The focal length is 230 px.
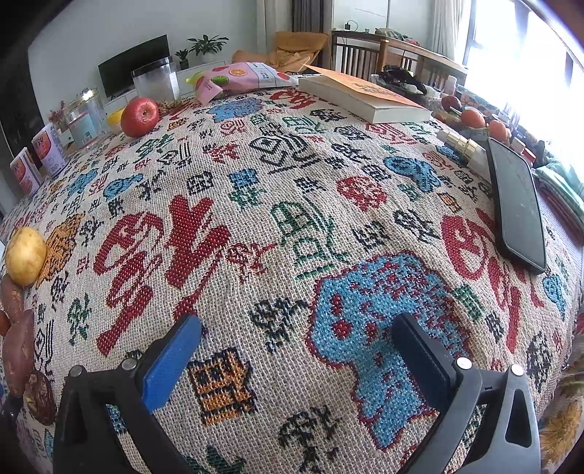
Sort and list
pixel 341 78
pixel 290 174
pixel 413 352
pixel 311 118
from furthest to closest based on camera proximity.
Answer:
pixel 341 78, pixel 311 118, pixel 290 174, pixel 413 352

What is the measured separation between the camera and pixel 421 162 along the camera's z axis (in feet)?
0.65

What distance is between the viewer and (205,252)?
0.14m

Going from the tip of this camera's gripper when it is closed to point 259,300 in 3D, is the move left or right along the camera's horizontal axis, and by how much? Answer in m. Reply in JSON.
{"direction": "left", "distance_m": 0.020}

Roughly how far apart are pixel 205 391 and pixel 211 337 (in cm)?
3.0

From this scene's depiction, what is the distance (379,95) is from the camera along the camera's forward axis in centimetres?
24.7

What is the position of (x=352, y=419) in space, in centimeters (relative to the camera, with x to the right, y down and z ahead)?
(2.7, 8.0, 8.3)

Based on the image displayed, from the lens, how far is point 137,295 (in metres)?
0.12

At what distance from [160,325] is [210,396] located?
51mm

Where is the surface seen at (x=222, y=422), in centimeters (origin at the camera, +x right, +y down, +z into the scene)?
(-3.5, 8.3, 8.1)

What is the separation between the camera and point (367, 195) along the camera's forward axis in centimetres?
16.9

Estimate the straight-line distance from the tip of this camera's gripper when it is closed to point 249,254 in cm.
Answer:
4.6

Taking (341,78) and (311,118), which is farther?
(341,78)

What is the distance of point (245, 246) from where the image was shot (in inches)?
5.56

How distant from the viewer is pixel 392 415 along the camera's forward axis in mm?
81

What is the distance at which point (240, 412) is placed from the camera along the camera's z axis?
0.279 ft

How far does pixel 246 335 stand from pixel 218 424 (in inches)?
2.00

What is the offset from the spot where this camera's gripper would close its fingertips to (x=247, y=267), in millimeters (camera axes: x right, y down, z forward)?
(-29, -27, 2)

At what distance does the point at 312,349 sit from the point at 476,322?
10.4 centimetres

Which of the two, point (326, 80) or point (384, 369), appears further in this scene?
point (326, 80)

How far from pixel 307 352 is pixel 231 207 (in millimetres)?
113

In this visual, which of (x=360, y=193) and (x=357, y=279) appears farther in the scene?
(x=360, y=193)

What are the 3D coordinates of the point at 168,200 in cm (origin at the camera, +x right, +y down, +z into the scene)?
(-11.0, -4.4, 16.9)

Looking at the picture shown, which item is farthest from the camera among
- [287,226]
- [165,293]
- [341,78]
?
[341,78]

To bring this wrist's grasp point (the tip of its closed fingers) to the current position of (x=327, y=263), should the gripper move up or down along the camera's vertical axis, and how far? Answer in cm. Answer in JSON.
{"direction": "up", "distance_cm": 2.9}

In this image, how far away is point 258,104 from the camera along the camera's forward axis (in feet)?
0.97

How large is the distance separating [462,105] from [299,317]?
0.75 m
